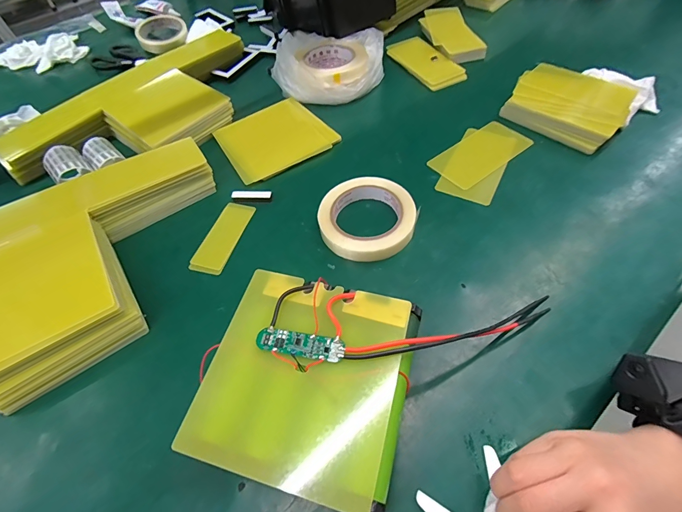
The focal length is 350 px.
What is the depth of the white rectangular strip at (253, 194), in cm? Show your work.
Edges: (231, 195), (271, 195)
Real span ~ 5.4 cm
Span in the image = 271 - 231 = 40 px
Distance from the camera = focal length * real span / span in the image = 350 * 5.4 / 40 = 47.3 cm
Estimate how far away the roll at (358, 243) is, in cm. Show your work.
Edges: (317, 219), (417, 219)
Real span ~ 11.8 cm
Span in the image = 417 - 317 = 100 px
Distance from the camera = focal length * real span / span in the image = 350 * 11.8 / 100 = 41.3 cm
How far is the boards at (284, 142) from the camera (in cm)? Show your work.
Edges: (229, 162), (320, 119)
Real span ~ 15.2 cm
Span in the image = sqrt((320 - 229)**2 + (162 - 119)**2) = 101 px
Distance from the camera = focal length * real span / span in the image = 350 * 15.2 / 101 = 52.7 cm
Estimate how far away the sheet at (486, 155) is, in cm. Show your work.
Edges: (427, 165), (533, 142)
Real span ~ 14.8 cm
Span in the image = sqrt((533 - 427)**2 + (165 - 142)**2) = 108 px
Distance from the camera = focal length * real span / span in the image = 350 * 14.8 / 108 = 48.0 cm
